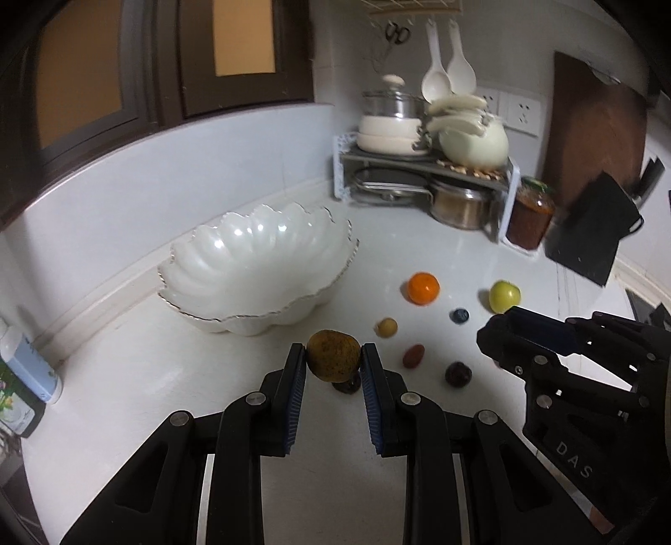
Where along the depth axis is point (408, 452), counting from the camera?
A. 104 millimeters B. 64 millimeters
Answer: B.
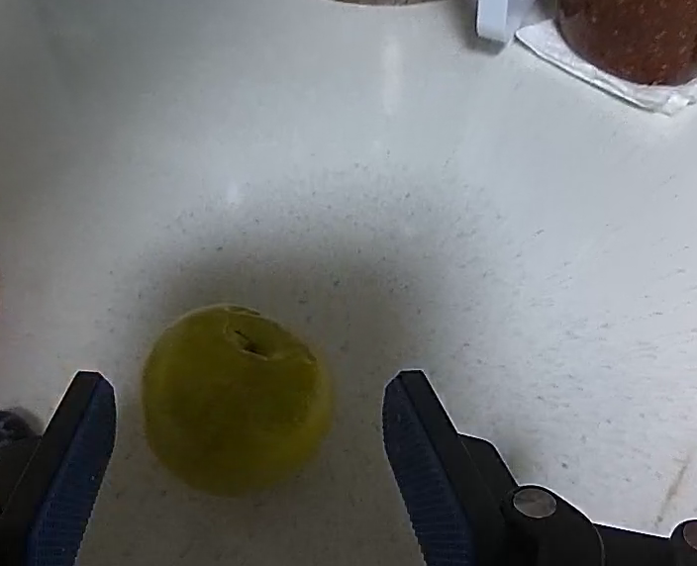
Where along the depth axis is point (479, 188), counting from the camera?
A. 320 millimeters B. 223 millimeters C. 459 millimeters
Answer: B.
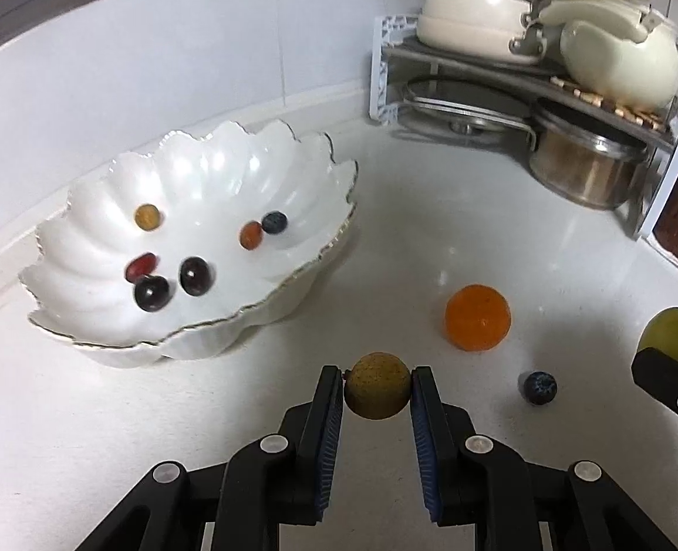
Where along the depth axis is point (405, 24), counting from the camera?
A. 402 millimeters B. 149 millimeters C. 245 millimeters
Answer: A.
